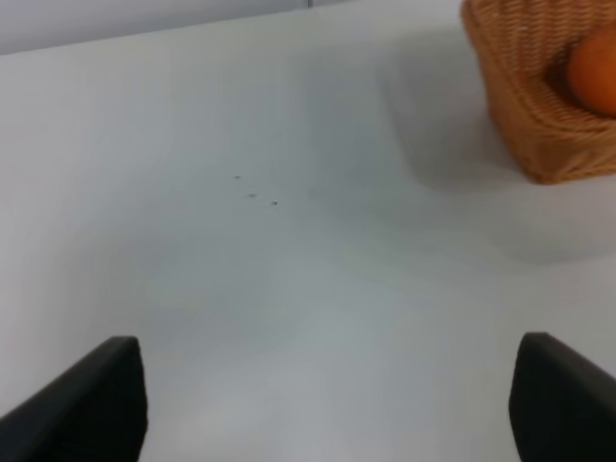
Tell me the distance from the viewpoint to the point at column 460, row 142. In mm, please. Number only.
531

Determine whether the basket seen at column 525, row 106 or the point at column 231, row 202 is closer to the camera.
basket seen at column 525, row 106

Okay, the point at column 389, row 426 versus the point at column 12, row 343: which one's closer to the camera?
point at column 389, row 426

Given 1100 millimeters, is the point at column 520, row 242 nearer the camera than that? Return a boolean.
true

Tell me which of the point at column 27, row 51 and the point at column 205, row 290 sits nearer to the lens.
point at column 205, row 290

The point at column 12, row 343 to the basket seen at column 525, row 106, how far, in mm? Number only.
414

